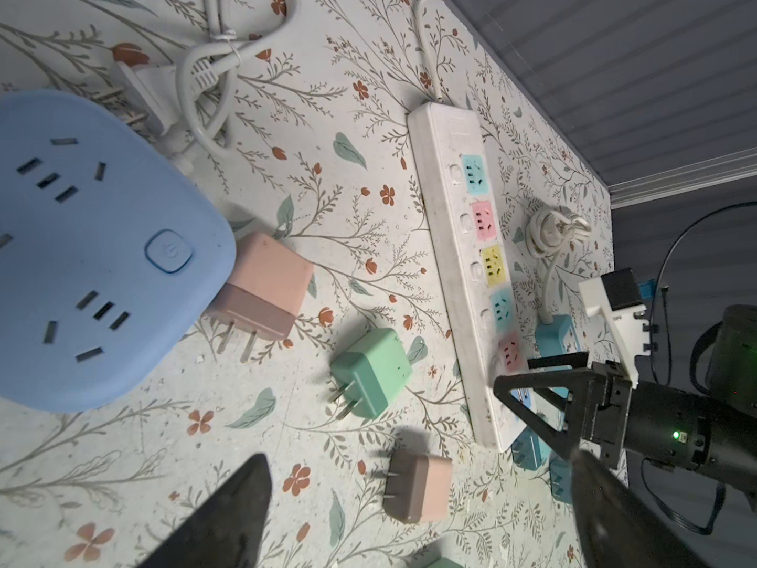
<question>Suppose the plug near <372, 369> is centered in the frame; which way should the camera turn to center the button near <169, 251> instead, right or left?</question>
<answer>Left.</answer>
<question>If a divider were set up midway between the button near <169, 251> and the white power strip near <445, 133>, which compartment would the white power strip end up in, from the camera's view: right or left?</question>
<answer>Right.</answer>
<question>Does the button near <169, 251> miss out on being the more distant of it and the plug from the lens?</question>
<answer>Yes.</answer>
